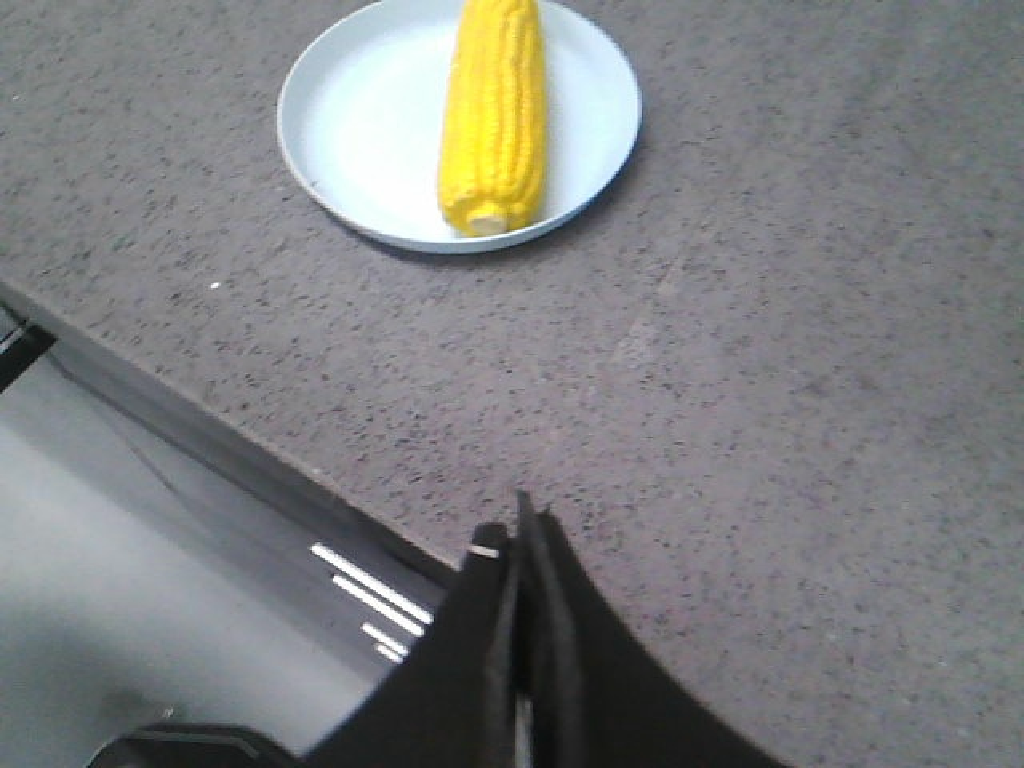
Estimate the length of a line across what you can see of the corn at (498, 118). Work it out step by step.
Physical size ≈ 4.7 cm
Edges: (445, 118), (544, 118)
Apparent size = 544 − 445 = 99 px
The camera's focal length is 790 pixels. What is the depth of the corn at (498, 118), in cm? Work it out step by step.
Depth = focal length × physical size / apparent size = 790 × 4.7 / 99 = 37.5 cm
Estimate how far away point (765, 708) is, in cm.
28.1
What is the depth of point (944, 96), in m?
0.443
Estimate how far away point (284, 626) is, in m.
1.188
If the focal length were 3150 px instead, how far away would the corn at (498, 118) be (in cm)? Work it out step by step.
Depth = focal length × physical size / apparent size = 3150 × 4.7 / 99 = 149.5 cm
